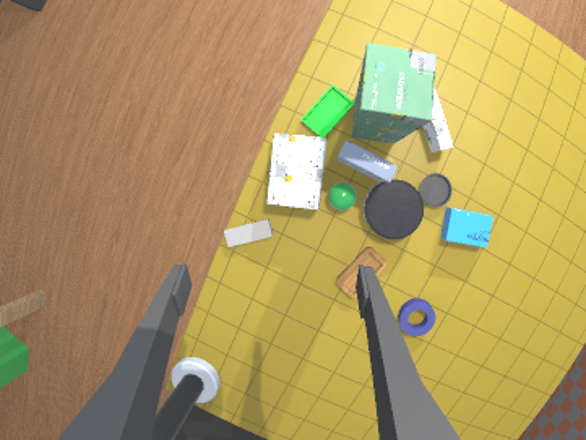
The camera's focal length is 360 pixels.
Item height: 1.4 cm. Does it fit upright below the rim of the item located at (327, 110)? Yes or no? No.
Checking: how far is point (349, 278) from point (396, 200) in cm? 13.8
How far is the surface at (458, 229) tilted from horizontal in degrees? 1
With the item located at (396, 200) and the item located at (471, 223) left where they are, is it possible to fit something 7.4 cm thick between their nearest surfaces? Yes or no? No.
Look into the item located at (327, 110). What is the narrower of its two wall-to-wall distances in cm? 3.6
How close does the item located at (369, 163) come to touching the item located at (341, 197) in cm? 2.3
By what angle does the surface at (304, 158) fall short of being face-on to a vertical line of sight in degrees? 0
